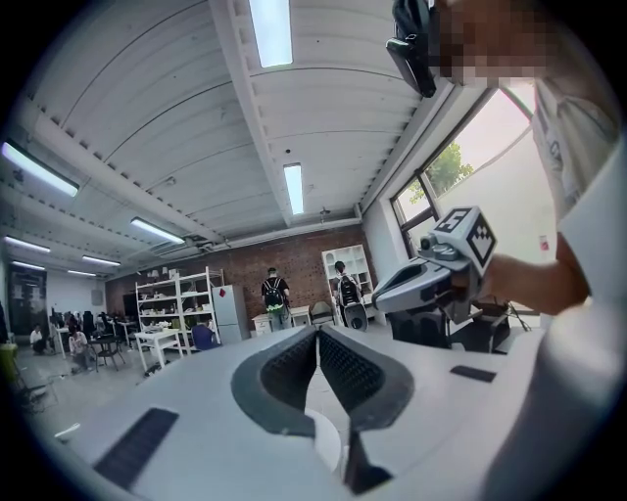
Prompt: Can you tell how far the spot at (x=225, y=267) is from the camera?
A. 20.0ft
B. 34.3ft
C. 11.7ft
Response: C. 11.7ft

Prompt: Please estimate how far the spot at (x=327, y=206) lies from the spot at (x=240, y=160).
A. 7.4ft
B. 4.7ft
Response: A. 7.4ft

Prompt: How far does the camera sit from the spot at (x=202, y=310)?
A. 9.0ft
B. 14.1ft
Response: A. 9.0ft

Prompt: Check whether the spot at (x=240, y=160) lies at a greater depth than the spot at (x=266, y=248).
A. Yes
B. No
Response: B. No

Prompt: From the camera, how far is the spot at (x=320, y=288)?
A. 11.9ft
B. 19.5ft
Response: A. 11.9ft

